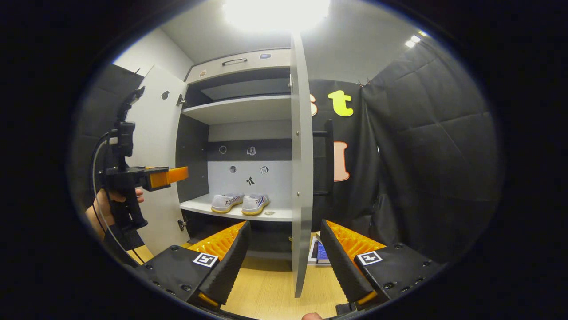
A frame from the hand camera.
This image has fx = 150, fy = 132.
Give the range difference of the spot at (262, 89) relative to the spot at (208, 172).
-10.7cm
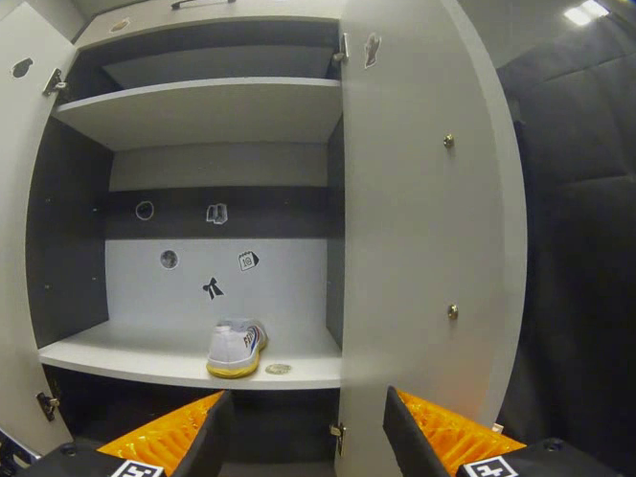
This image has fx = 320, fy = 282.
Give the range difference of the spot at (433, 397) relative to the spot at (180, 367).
-21.7cm
